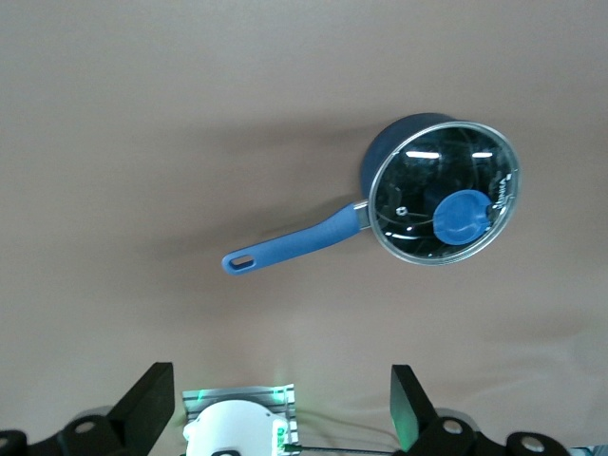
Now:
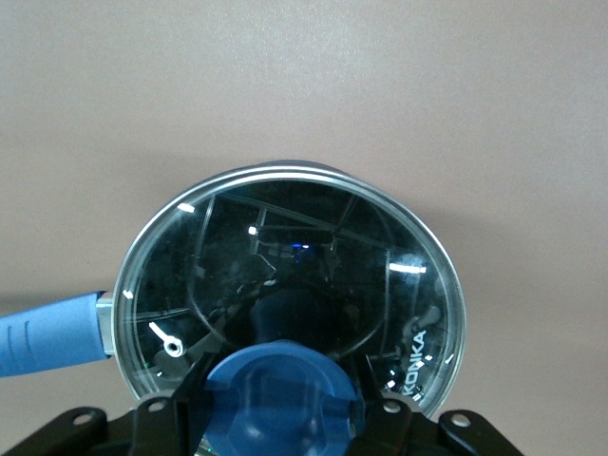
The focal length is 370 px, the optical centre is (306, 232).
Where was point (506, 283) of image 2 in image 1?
[535, 146]
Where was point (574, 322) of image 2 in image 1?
[576, 157]
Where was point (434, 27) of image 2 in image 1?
[475, 21]
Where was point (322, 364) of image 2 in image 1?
[475, 194]
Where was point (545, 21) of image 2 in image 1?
out of view
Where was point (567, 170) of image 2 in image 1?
[559, 75]
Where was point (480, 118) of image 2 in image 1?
[506, 62]
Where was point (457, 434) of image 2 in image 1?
on the gripper
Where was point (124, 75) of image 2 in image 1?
[319, 95]
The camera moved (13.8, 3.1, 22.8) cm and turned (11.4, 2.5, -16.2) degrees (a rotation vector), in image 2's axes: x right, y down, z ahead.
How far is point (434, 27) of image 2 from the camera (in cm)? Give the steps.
In image 1: (475, 21)
Lens distortion: small
Corrected for the turn = (475, 21) rotated by (-11.4, -2.5, 16.2) degrees = (482, 158)
Shift in y = 158 - 27 = 131 px
Pixels from centre = 158 - 232 = -74 px
Depth = (focal length * move down - pixels from centre * move ahead) / shift = (370 * 3.1 - (-74) * 22.8) / 131 = (1147 - (-1687.2)) / 131 = 2834.2 / 131 = 21.6 cm
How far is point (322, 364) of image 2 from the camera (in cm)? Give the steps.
In image 1: (475, 194)
Lens distortion: small
Corrected for the turn = (475, 194) rotated by (-11.4, -2.5, 16.2) degrees = (451, 313)
Shift in x = 451 - 322 = 129 px
Pixels from centre = 451 - 306 = 145 px
Depth = (focal length * move right - pixels from centre * move ahead) / shift = (370 * 13.8 - 145 * 22.8) / 129 = (5106 - 3306) / 129 = 1800 / 129 = 14.0 cm
